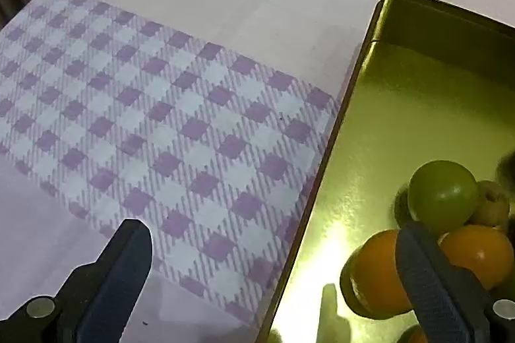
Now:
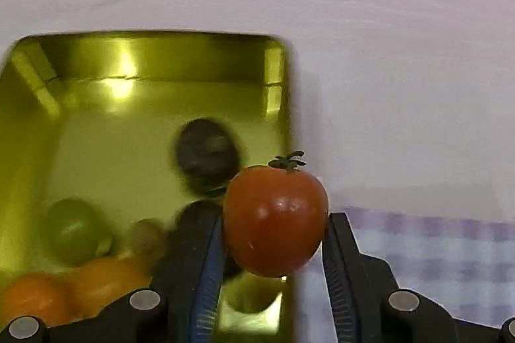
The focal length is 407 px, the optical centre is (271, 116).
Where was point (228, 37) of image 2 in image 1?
out of view
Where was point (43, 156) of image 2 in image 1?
[382, 113]
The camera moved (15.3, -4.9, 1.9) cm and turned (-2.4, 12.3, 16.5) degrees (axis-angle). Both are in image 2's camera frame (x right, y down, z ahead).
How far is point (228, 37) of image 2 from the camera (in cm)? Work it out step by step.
Same point in image 1: out of view, so can't triangulate
Estimated depth ≈ 22.1 cm
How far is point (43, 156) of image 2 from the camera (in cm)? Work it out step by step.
Same point in image 1: (382, 113)
Lens distortion: too large to triangulate
Estimated depth ≈ 22.5 cm
